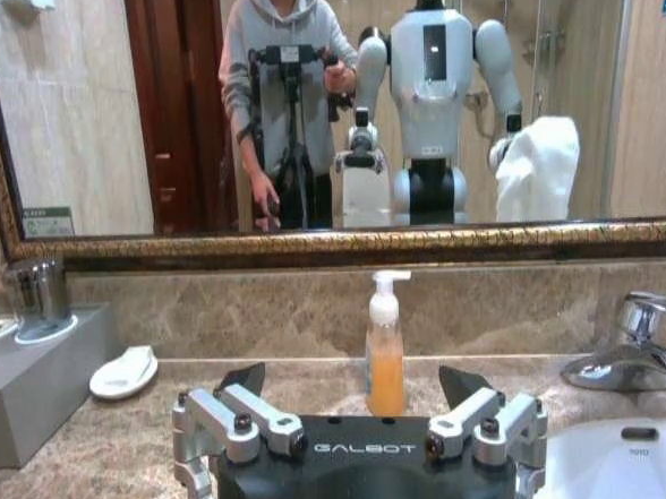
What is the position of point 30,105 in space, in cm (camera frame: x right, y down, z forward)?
(-54.6, -19.4, 65.9)

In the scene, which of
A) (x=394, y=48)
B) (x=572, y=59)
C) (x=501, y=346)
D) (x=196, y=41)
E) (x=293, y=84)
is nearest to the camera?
(x=501, y=346)

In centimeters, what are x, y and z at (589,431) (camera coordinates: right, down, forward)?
(29.3, 15.6, 40.9)

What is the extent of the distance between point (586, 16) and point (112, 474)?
245.8 cm

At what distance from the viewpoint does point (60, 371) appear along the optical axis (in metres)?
0.44

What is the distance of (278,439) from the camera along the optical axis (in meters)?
0.11

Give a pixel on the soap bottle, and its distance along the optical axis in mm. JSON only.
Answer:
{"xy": [383, 342], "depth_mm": 415}

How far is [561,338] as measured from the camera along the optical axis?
0.50 m

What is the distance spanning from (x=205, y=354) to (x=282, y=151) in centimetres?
76.7

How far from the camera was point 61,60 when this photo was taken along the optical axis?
72.6cm

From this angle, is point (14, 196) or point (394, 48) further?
point (394, 48)

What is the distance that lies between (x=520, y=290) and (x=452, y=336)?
0.10 metres

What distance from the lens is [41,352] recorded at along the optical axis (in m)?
0.43

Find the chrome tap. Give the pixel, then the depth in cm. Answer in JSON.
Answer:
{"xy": [630, 352], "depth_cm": 41.1}

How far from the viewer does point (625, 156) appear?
1648mm

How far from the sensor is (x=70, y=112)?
2.444ft

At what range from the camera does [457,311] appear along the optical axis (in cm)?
50.0

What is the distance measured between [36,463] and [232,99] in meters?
0.94

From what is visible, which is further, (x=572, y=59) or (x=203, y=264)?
(x=572, y=59)
